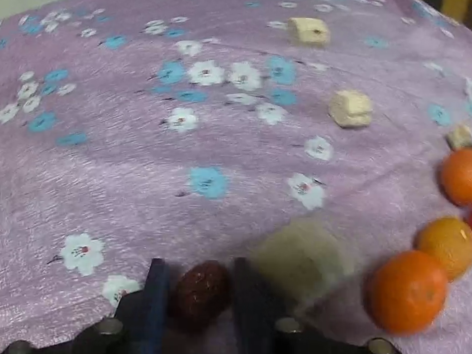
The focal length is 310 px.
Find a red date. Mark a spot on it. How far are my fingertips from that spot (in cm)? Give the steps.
Where the fingertips would meet: pixel (197, 268), depth ≈ 13.1 cm
Red date: pixel (200, 295), depth ≈ 10.6 cm
Forward = object depth - fingertip depth = 10.6 - 13.1 = -2.5 cm
Right of the fingertips ≈ 0.1 cm
Down from the fingertips ≈ 0.4 cm
Total distance = √(forward² + right² + down²) = √((-2.5)² + 0.1² + 0.4²) = 2.5 cm
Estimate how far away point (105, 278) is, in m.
0.124
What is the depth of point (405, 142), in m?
0.162
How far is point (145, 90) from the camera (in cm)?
20.9
